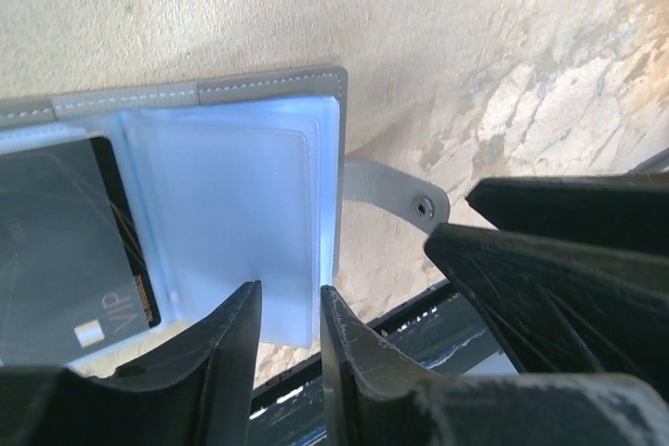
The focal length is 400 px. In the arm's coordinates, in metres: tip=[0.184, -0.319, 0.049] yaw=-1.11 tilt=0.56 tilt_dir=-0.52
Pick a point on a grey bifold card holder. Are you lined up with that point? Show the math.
Grey bifold card holder: at (109, 202)
Going straight down, the gripper lands at: (278, 277)
Error right in the picture ≈ -0.052 m
Error up in the picture ≈ 0.036 m
Picture right, in the arm's axes = (cos(yaw), sin(yaw)) = (cos(-1.11), sin(-1.11)) = (0.445, -0.896)
Picture up, in the arm's axes = (-sin(yaw), cos(yaw)) = (0.896, 0.445)
Move = error right · picture right + error up · picture up = -0.052 · (0.445, -0.896) + 0.036 · (0.896, 0.445) = (0.009, 0.063) m
Target = tip + move = (0.184, -0.319) + (0.009, 0.063) = (0.193, -0.256) m
Distance to move = √(0.009² + 0.063²) = 0.064 m
Lined up (within 0.02 m)? 0.064 ≥ 0.02, so no
